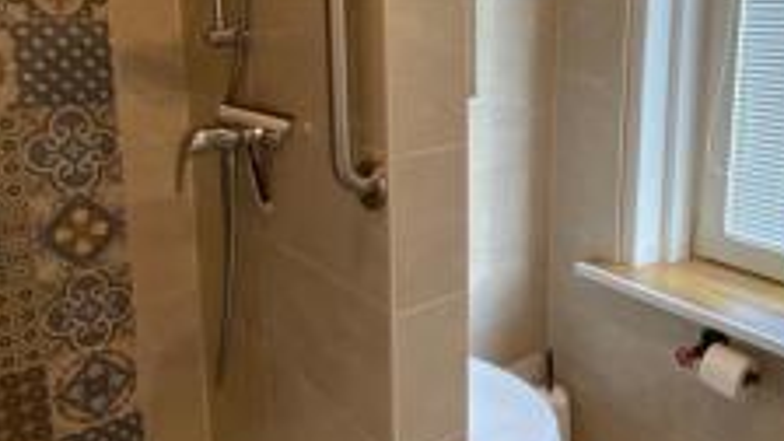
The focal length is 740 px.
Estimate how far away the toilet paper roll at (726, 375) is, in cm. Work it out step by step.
Edges: (702, 353), (752, 386)
Physical size ~ 13.7 cm
Apparent size = sqrt((752 - 702)**2 + (386 - 353)**2) = 60 px
Depth = focal length * physical size / apparent size = 740 * 13.7 / 60 = 169.0 cm
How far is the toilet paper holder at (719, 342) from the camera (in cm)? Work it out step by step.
Edges: (681, 344), (757, 383)
Physical size ~ 21.0 cm
Apparent size = sqrt((757 - 681)**2 + (383 - 344)**2) = 85 px
Depth = focal length * physical size / apparent size = 740 * 21.0 / 85 = 182.8 cm
